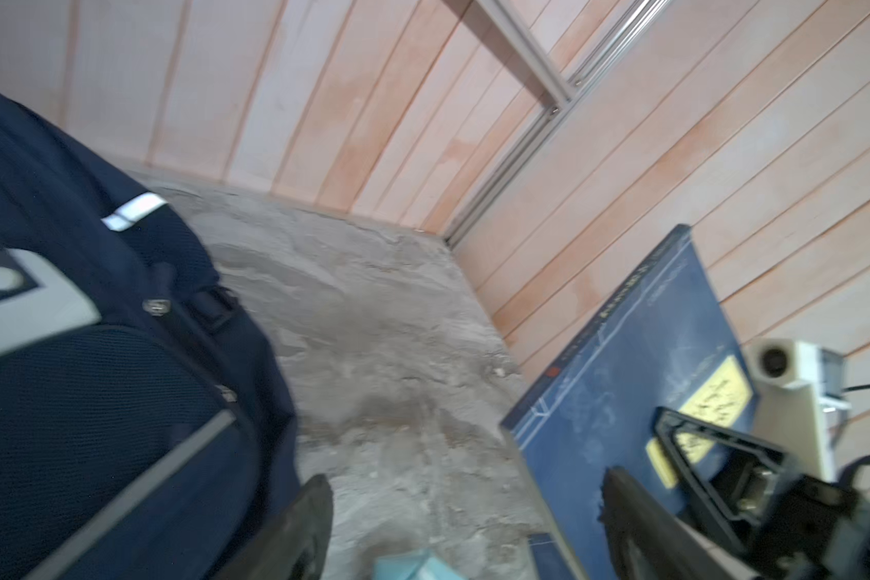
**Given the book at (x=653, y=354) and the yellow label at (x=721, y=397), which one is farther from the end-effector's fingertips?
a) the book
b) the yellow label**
b

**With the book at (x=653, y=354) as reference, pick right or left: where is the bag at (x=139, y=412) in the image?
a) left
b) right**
a

